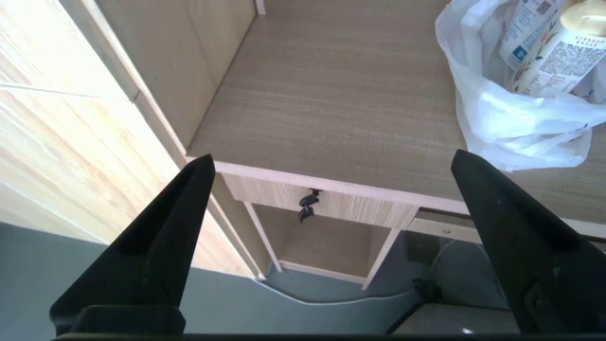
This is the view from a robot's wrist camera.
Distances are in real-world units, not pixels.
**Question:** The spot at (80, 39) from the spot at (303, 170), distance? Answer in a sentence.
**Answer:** The distance separating the spot at (80, 39) and the spot at (303, 170) is roughly 0.251 m.

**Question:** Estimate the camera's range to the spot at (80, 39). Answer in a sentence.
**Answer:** Looking through the camera, the spot at (80, 39) is about 0.250 m away.

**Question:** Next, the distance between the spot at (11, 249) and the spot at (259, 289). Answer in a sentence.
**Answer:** The segment joining the spot at (11, 249) and the spot at (259, 289) has a length of 0.912 m.

